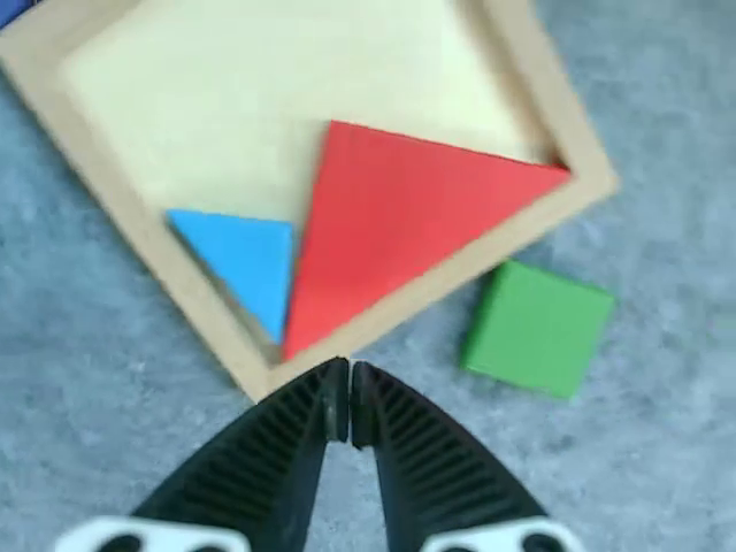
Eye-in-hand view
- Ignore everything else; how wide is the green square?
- Around 3.7 cm, I'd say.
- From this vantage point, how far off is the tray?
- Estimated at 14.2 cm.
